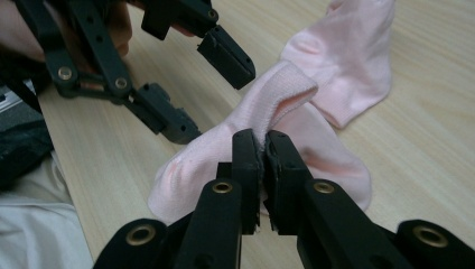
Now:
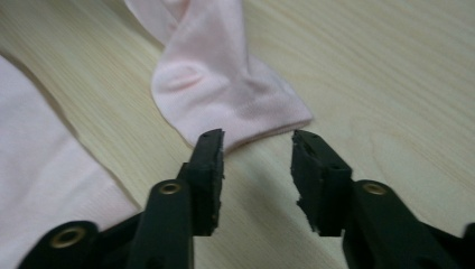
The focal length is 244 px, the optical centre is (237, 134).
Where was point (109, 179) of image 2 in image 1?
hidden
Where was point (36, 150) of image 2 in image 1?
hidden
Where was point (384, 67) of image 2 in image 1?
out of view
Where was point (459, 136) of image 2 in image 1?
out of view
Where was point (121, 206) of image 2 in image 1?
hidden
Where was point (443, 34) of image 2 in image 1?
out of view
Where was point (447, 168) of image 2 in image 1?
out of view
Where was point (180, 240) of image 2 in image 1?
on the gripper
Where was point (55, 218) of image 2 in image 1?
hidden
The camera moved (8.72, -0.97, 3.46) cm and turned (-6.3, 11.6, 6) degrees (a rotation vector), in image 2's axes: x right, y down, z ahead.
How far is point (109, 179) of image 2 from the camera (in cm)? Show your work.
Match in image 1: hidden, so can't triangulate
Depth by eye ≈ 12.6 cm
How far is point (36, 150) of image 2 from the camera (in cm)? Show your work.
Match in image 1: hidden, so can't triangulate
Depth by eye ≈ 13.1 cm
